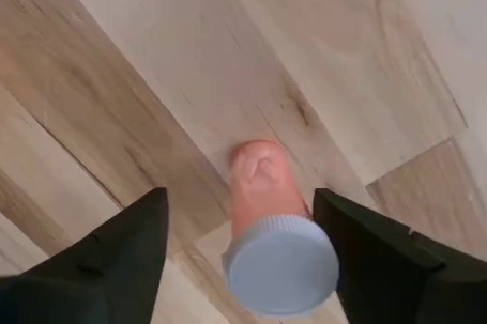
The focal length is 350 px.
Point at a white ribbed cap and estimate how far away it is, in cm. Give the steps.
Location: (282, 265)
Opposite edges: (238, 296), (327, 237)
Size in pixels = sqrt((327 - 238)^2 + (296 - 237)^2) = 107 px
Physical size: about 2.5 cm
Depth = focal length * physical size / size in pixels = 350 * 2.5 / 107 = 8.2 cm
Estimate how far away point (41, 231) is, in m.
0.152
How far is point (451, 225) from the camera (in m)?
0.145
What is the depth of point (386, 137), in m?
0.132
